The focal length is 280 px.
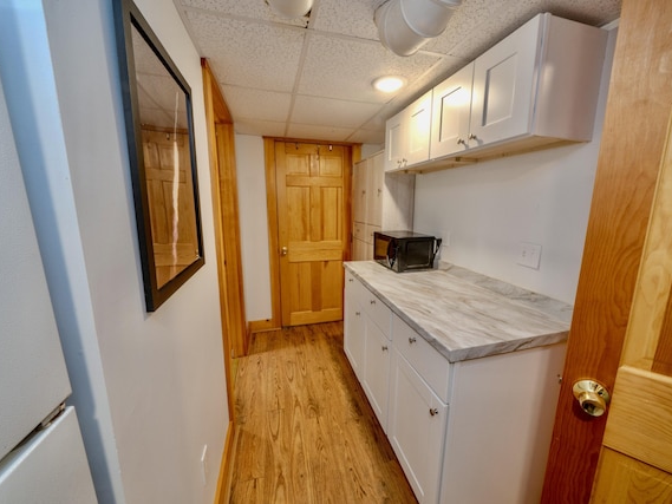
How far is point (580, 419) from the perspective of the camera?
68 centimetres

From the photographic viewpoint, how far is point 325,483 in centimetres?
146

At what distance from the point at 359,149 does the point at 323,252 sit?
122 centimetres

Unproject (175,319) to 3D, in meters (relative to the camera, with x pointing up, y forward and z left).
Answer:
(-0.21, 0.93, 0.51)

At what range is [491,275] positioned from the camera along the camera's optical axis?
1.66 m

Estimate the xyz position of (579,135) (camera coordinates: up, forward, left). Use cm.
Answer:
(48, 110, -101)

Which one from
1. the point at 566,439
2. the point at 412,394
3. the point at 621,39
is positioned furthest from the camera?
the point at 412,394

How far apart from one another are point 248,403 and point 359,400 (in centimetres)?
80

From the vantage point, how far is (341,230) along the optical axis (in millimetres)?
3237

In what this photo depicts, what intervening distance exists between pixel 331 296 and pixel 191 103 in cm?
251

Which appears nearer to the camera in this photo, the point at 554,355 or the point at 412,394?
the point at 554,355

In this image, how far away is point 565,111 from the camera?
1.07 m

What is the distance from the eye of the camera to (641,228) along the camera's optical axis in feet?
1.81

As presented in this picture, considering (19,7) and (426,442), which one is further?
(426,442)

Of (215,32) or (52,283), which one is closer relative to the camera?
(52,283)

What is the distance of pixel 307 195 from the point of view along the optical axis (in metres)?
3.08

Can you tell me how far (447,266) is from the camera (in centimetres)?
200

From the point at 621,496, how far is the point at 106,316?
3.93 feet

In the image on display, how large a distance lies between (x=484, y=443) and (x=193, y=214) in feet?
4.71

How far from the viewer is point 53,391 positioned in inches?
16.7

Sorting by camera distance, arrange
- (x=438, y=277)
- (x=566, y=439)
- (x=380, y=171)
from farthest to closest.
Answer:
(x=380, y=171), (x=438, y=277), (x=566, y=439)

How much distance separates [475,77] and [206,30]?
46.6 inches

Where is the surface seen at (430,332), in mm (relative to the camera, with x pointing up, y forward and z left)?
(-318, 1088, -378)
